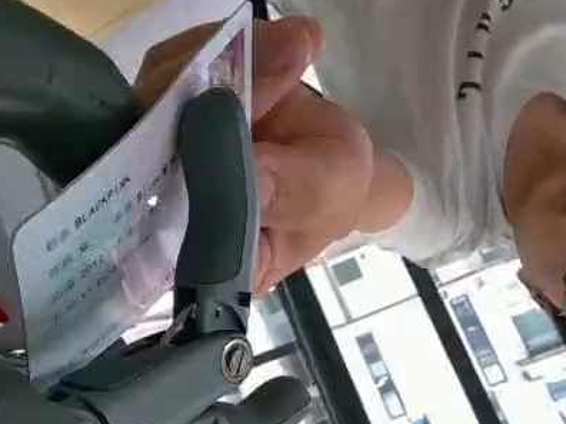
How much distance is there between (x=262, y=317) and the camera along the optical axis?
3766 mm

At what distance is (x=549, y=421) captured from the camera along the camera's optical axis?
3.22 m

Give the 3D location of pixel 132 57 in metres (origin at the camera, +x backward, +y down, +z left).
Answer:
(-2.179, -0.555, 0.545)

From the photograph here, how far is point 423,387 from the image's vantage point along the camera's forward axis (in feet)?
11.30

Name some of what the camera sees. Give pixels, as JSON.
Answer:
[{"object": "card", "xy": [117, 239]}]

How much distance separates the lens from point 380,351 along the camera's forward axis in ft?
11.66

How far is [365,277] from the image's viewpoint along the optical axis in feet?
12.05

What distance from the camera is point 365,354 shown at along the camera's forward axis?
11.721 feet

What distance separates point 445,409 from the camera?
3.39m

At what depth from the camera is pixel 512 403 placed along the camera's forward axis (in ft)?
10.79
